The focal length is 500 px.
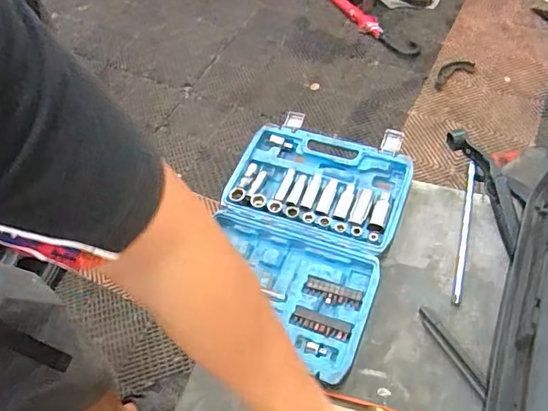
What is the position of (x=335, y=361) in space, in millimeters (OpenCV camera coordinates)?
(79, 201, 641)

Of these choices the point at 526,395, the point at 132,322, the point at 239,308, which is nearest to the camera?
the point at 239,308

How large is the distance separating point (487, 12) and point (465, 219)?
1.745 metres

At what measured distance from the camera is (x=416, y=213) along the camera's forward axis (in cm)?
77.4

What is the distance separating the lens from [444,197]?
79.0cm

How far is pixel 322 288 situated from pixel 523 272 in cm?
27.1

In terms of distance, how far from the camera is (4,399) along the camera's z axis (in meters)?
0.603

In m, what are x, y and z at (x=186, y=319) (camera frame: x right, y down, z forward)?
(-0.067, 0.087, 0.379)

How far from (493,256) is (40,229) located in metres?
0.647

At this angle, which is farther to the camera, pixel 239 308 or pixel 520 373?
pixel 520 373

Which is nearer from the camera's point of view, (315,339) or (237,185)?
(315,339)

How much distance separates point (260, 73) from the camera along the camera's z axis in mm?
1952

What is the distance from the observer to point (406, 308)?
69.8 cm

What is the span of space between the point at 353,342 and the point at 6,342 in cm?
41.9

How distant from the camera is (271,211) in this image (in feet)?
2.558

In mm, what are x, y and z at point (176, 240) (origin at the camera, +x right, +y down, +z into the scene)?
(-66, 24, 334)

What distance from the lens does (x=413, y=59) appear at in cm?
195.2

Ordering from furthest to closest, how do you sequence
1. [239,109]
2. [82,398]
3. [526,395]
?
1. [239,109]
2. [82,398]
3. [526,395]

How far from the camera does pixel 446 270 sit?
722 millimetres

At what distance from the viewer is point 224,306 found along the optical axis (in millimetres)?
367

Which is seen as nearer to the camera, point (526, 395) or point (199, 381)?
point (526, 395)

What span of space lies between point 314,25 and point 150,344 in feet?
4.964

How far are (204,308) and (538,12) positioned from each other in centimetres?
226.6
